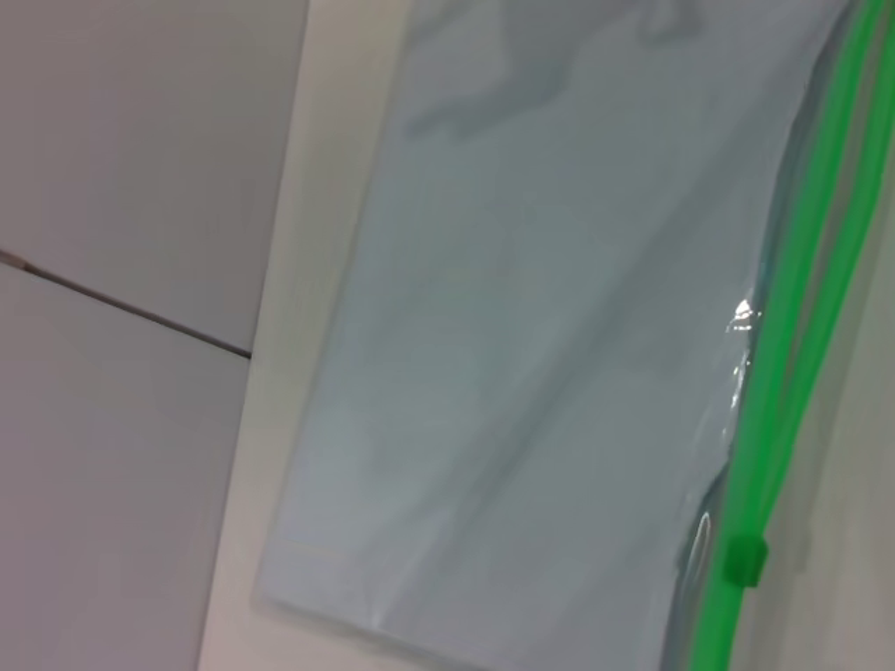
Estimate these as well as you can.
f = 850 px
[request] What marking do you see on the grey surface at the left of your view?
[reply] A thin dark seam line runs across the grey surface.
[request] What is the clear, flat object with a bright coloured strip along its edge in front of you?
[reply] A clear plastic zipper pouch
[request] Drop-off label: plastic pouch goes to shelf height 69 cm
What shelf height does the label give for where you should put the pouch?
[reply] 69 cm
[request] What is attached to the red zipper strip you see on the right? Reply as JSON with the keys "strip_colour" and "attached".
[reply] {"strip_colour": "green, not red", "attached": "a small green slider"}
